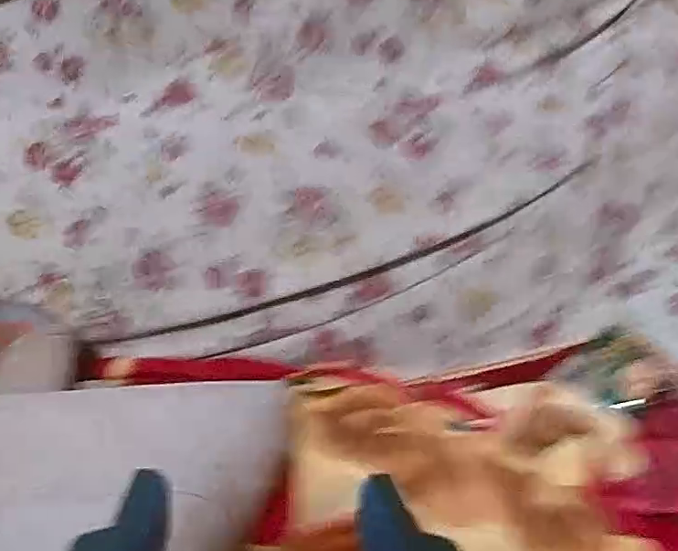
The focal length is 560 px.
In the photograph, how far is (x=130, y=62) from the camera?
39.3 cm

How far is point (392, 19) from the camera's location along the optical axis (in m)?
0.426

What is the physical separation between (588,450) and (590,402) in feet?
0.116

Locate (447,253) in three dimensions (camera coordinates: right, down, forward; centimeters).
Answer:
(7.8, -1.6, 39.7)

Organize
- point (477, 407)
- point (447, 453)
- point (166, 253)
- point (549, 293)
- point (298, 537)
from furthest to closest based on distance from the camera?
point (549, 293) → point (166, 253) → point (477, 407) → point (447, 453) → point (298, 537)

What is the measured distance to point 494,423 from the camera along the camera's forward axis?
0.285m

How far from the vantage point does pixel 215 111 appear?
39.9 centimetres

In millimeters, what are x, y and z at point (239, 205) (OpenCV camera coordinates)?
(-67, -49, 377)

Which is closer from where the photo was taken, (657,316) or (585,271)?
(657,316)

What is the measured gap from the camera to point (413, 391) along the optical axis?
31.5 centimetres

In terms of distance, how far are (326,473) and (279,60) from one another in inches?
12.15

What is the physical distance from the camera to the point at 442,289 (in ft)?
1.299

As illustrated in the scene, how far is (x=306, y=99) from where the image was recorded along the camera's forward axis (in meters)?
0.415

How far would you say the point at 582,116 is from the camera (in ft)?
1.432

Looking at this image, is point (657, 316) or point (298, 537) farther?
point (657, 316)

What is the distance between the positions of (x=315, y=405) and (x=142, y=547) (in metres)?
0.245

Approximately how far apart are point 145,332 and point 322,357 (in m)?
0.121

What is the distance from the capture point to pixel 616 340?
0.355m

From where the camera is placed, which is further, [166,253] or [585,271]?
[585,271]

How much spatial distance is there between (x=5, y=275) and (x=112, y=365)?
0.102 meters

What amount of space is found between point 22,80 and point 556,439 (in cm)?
44.6

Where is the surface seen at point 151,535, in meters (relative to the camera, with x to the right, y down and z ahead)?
(-0.033, 0.046, 0.088)

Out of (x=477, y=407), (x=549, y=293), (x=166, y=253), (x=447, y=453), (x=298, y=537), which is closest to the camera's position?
(x=298, y=537)
